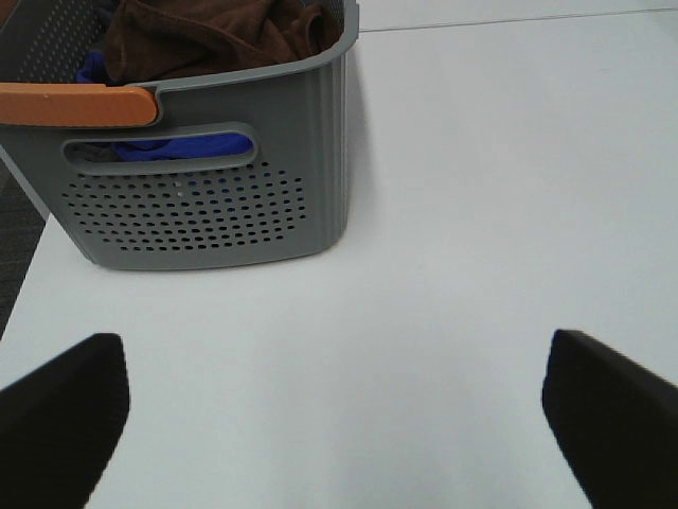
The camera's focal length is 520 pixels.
pixel [56, 456] depth estimate - 0.092 meters
the grey basket at [213, 212] range from camera - 0.381 meters
depth reading for pixel [260, 49] - 0.465 meters
towel position in the image - [213, 36]
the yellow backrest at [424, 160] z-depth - No yellow backrest in this image
camera range to the table at [477, 159] - 0.516 meters
